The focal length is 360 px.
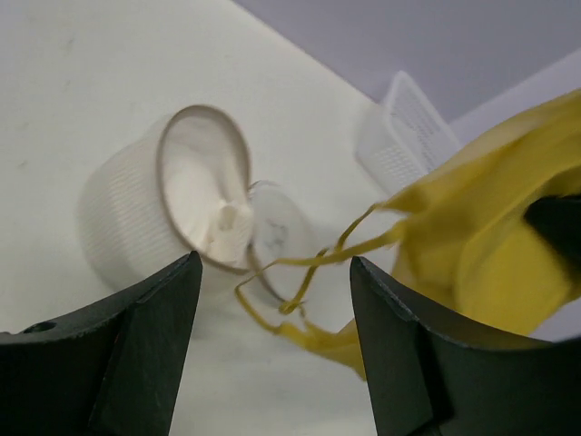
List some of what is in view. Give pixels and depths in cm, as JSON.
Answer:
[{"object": "open laundry bag", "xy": [155, 204], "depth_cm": 23.0}]

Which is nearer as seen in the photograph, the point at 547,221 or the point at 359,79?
the point at 547,221

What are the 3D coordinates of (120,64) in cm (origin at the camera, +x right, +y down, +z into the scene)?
(-19.8, -18.3, 41.2)

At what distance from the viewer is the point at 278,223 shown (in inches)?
18.81

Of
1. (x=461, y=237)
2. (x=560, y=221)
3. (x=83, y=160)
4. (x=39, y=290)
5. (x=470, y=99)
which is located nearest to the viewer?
(x=461, y=237)

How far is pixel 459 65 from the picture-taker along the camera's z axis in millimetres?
780

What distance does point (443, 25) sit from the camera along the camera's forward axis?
68.9cm

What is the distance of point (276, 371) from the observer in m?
0.398

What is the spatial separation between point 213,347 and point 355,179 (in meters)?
0.416

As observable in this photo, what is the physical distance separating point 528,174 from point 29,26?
0.455m

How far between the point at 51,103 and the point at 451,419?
1.346 feet

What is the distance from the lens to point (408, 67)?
779mm

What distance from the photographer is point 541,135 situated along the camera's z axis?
0.509ft

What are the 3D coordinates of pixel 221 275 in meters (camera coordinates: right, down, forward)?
(-0.051, 0.042, 0.269)

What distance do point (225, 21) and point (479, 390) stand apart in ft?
2.130

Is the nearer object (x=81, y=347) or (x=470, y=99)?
(x=81, y=347)

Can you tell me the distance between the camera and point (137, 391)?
8.9 centimetres

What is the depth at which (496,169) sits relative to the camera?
16.2 cm
